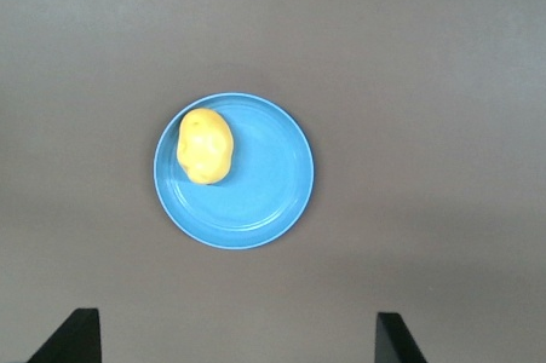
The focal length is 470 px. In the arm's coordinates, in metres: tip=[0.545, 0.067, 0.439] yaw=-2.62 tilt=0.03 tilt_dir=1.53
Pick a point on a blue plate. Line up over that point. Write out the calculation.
Blue plate: at (247, 209)
Where the gripper would land: (267, 147)
Error right in the image ≈ -0.027 m
Error up in the image ≈ -0.081 m
Image right, in the arm's axes = (cos(yaw), sin(yaw)) = (cos(-2.62), sin(-2.62)) = (-0.867, -0.498)
Image up, in the arm's axes = (-sin(yaw), cos(yaw)) = (0.498, -0.867)
Move = error right × image right + error up × image up = -0.027 × (-0.867, -0.498) + (-0.081) × (0.498, -0.867) = (-0.017, 0.084) m
Target = tip + move = (0.545, 0.067) + (-0.017, 0.084) = (0.528, 0.151) m
Distance to move = √((-0.017)² + 0.084²) = 0.086 m
Lined up before moving (within 0.02 m)? 0.086 ≥ 0.02, so no
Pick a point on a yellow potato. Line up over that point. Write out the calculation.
Yellow potato: at (203, 151)
Where the gripper would land: (267, 147)
Error right in the image ≈ -0.073 m
Error up in the image ≈ 0.003 m
Image right, in the arm's axes = (cos(yaw), sin(yaw)) = (cos(-2.62), sin(-2.62)) = (-0.867, -0.498)
Image up, in the arm's axes = (-sin(yaw), cos(yaw)) = (0.498, -0.867)
Move = error right × image right + error up × image up = -0.073 × (-0.867, -0.498) + 0.003 × (0.498, -0.867) = (0.065, 0.034) m
Target = tip + move = (0.545, 0.067) + (0.065, 0.034) = (0.610, 0.101) m
Distance to move = √(0.065² + 0.034²) = 0.073 m
Lined up before moving (within 0.02 m)? 0.073 ≥ 0.02, so no
